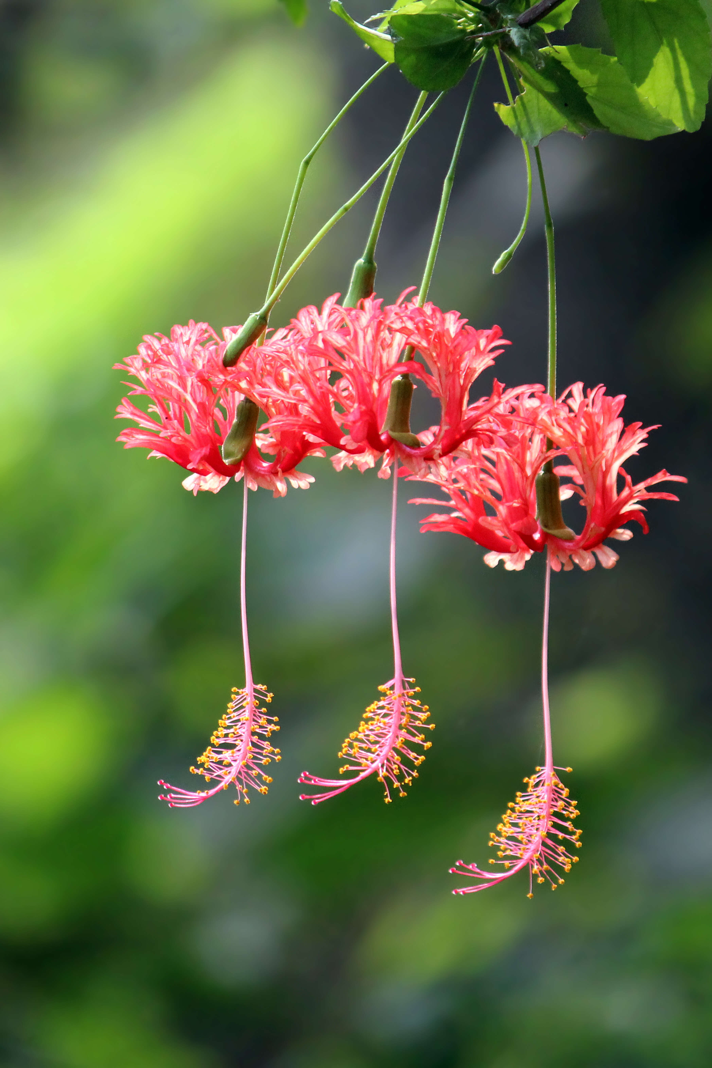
> Looking at this photo, what's the depth of the green leaf near [613, 93] (cm)?
33.6
> Estimate the true distance between the pink hibiscus flower near [376, 373] and the green leaf near [613, 93]. Give it in cm.
8.9
> At what distance from the camera does the spot at [491, 481] appear (cm)?
34.9
> Measure the spot at [174, 385] to the spot at [706, 58], straight line. Give it in cm.
14.8
> Please determine how far apart the spot at [491, 481] and the spot at [524, 482] are. Give it in cm.
0.9
> What's the range from the camera to the pink hibiscus flower near [376, 373] (cm)?
32.4
> Depth reading at the spot at [174, 385] (cm)?
34.8
